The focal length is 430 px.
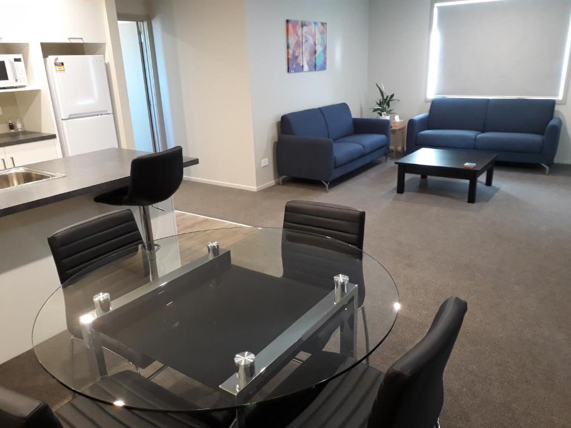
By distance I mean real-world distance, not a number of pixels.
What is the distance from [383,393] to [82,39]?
435 centimetres

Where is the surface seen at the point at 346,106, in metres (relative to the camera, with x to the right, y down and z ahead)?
(0.91, -1.59, 6.45)

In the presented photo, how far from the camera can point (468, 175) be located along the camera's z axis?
451 cm

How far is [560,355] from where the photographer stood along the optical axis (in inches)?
89.9

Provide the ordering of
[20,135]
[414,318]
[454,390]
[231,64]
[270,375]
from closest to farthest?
[270,375] < [454,390] < [414,318] < [20,135] < [231,64]

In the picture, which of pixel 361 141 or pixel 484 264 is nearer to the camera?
pixel 484 264

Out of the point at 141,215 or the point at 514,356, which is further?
the point at 141,215

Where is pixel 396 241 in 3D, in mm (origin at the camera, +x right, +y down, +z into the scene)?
(958, 238, 3740)

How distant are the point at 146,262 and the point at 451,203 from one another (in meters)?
3.55

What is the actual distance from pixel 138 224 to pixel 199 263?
3.98ft

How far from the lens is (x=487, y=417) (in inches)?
75.2

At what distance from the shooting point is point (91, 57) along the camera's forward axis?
4.21m

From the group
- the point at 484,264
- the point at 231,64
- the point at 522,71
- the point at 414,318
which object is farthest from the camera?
the point at 522,71

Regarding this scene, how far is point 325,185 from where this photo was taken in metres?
5.20

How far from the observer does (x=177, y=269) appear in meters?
1.98

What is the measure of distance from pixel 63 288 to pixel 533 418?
210 centimetres

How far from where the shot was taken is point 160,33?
549 cm

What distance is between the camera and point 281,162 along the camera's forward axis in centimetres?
541

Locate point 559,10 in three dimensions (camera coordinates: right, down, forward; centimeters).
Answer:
(355, -264, 562)

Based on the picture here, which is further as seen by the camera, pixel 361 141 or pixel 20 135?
pixel 361 141

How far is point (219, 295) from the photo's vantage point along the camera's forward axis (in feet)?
5.76

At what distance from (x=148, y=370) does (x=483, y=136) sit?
5560 mm

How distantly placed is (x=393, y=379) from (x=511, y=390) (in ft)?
4.60
